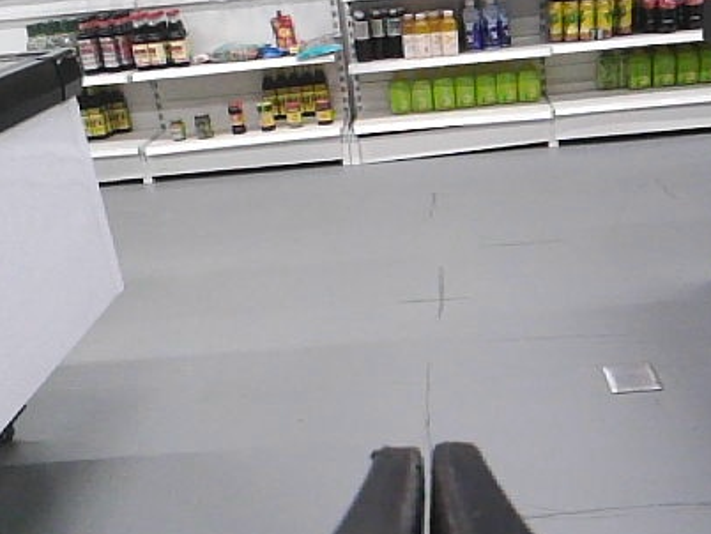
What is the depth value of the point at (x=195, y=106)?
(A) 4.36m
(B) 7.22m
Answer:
A
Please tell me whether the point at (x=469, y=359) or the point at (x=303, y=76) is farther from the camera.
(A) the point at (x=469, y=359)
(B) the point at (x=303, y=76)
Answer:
B
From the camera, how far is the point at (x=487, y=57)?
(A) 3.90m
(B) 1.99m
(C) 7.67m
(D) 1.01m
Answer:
A
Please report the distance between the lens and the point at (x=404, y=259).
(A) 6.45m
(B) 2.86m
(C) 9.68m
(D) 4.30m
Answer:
B
